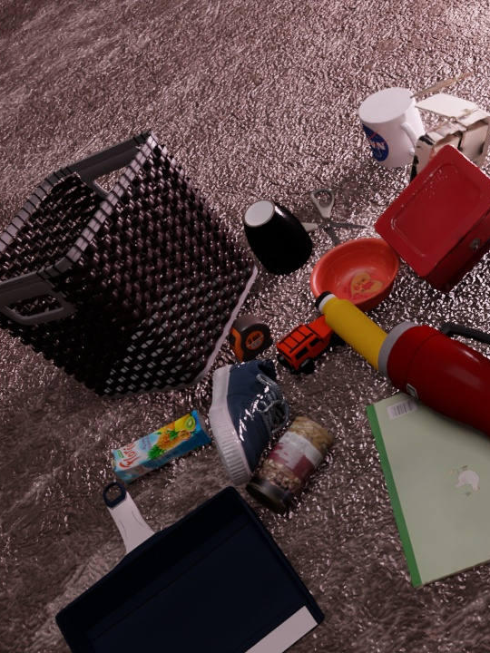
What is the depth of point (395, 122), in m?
1.278
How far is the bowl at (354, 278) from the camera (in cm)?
115.8
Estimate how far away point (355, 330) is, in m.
1.046
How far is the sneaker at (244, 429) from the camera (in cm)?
101.3
